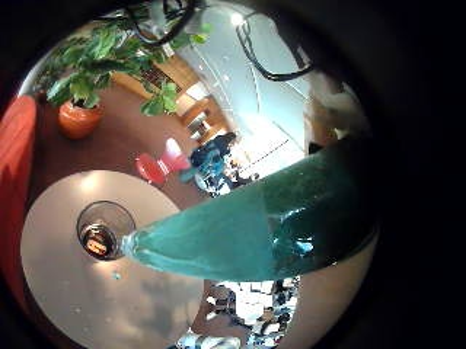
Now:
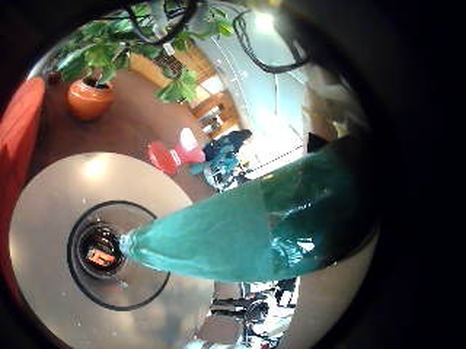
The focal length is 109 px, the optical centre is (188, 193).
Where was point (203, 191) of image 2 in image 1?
[193, 197]
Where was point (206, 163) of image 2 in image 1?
[195, 169]
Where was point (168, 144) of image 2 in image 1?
[155, 155]
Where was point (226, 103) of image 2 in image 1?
[211, 108]
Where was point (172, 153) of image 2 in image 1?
[159, 163]
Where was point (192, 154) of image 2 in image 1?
[179, 163]
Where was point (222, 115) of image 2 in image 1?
[209, 120]
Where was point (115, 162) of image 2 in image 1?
[105, 178]
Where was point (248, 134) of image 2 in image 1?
[232, 137]
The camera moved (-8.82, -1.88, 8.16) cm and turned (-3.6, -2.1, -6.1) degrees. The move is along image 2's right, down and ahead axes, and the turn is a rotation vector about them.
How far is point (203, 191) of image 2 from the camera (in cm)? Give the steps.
Match in image 1: (193, 197)
Lens distortion: small
Corrected for the turn = (193, 197) rotated by (3.6, 2.1, 6.1) degrees = (197, 191)
Parallax in x = 197 - 203 = -6 px, too small to triangulate
Depth by eye ≈ 262.7 cm
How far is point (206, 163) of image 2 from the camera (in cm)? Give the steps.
Match in image 1: (195, 169)
Lens distortion: small
Corrected for the turn = (195, 169) rotated by (3.6, 2.1, 6.1) degrees = (202, 163)
Parallax in x = 202 - 206 = -4 px, too small to triangulate
Depth by eye ≈ 234.3 cm
